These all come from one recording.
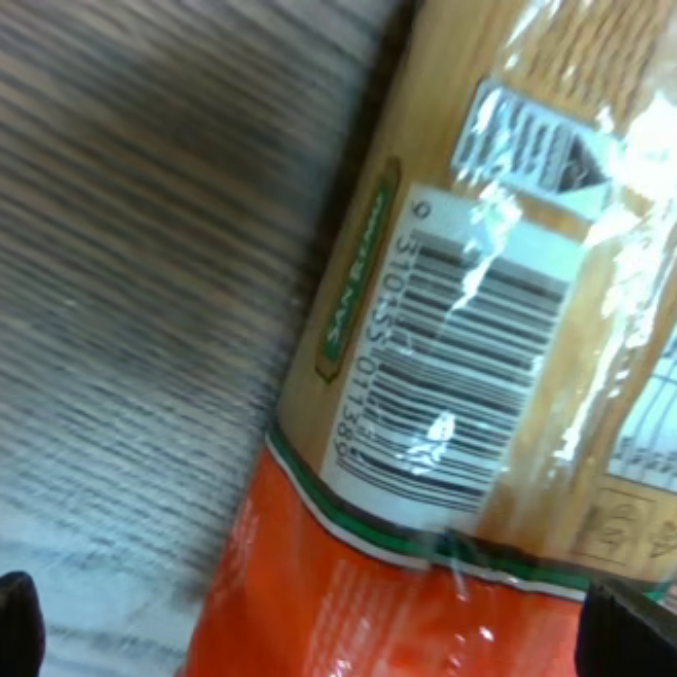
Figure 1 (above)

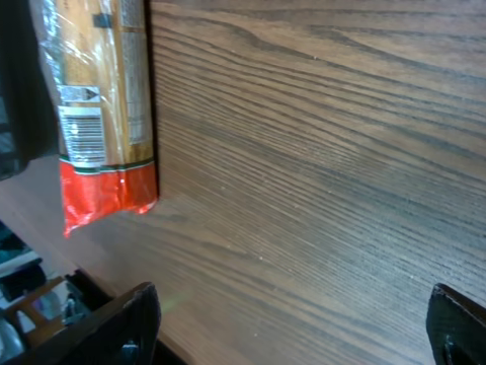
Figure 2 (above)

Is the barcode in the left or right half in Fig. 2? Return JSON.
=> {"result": "left"}
